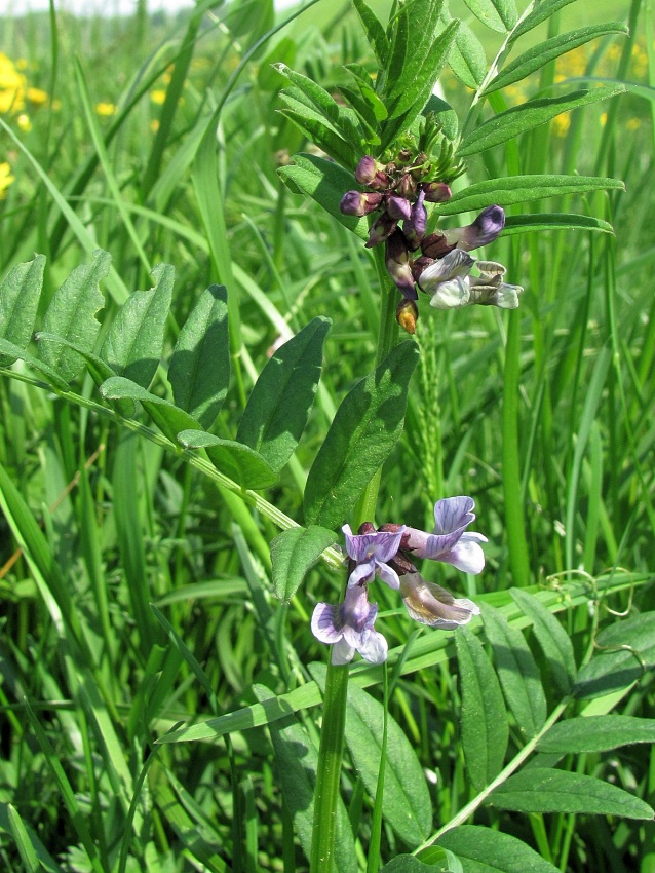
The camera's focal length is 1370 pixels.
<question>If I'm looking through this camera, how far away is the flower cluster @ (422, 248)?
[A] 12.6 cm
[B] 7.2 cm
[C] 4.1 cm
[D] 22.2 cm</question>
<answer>[D] 22.2 cm</answer>
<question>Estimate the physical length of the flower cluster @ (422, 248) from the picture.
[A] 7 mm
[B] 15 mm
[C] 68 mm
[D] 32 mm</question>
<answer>[D] 32 mm</answer>
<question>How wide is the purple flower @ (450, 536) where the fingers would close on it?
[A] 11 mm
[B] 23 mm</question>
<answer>[A] 11 mm</answer>
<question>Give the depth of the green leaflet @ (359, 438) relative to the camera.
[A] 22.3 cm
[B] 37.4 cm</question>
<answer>[A] 22.3 cm</answer>
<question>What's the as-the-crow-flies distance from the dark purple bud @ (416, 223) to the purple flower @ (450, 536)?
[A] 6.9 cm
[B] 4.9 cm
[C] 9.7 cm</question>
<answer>[B] 4.9 cm</answer>
